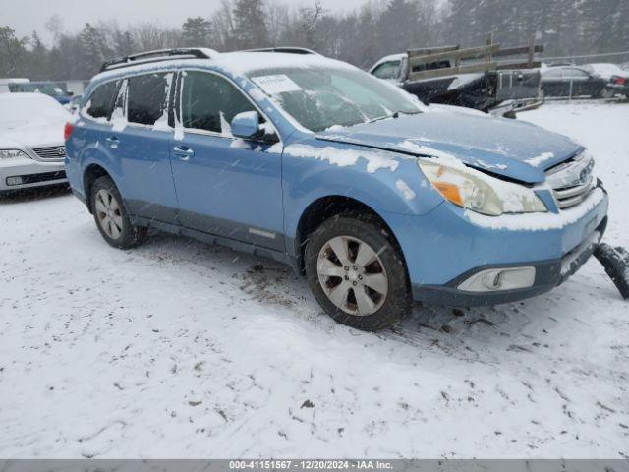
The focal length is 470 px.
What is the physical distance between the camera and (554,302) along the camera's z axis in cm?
349

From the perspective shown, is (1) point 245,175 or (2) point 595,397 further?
(1) point 245,175

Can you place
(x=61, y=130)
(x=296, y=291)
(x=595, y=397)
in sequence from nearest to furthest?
(x=595, y=397) → (x=296, y=291) → (x=61, y=130)

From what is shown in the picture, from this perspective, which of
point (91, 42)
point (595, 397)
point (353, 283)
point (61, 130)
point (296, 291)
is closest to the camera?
point (595, 397)

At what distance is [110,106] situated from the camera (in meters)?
4.80

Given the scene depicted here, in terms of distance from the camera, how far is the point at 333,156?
3.04 metres

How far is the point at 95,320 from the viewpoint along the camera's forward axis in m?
3.63

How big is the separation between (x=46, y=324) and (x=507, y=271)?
3.32 metres

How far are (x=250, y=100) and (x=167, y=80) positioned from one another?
1131 millimetres

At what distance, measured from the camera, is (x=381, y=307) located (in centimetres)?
305

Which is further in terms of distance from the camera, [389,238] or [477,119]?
[477,119]

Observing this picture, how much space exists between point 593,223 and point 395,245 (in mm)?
1305

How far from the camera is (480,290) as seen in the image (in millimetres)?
2686

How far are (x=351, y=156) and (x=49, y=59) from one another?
78.2 meters

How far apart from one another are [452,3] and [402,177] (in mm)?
70166

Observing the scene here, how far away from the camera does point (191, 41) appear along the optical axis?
6256 cm

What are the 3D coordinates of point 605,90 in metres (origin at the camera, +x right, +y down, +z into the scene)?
(10.39, -5.17, 16.86)

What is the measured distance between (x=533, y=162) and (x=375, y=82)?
211 cm

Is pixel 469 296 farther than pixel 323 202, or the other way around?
pixel 323 202

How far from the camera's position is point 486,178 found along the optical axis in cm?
264

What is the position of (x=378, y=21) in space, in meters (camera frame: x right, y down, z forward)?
(9.10, -30.35, 66.81)

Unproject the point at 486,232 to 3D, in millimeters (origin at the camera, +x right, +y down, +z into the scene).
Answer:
(927, -19, 2555)

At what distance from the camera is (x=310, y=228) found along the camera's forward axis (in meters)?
3.38
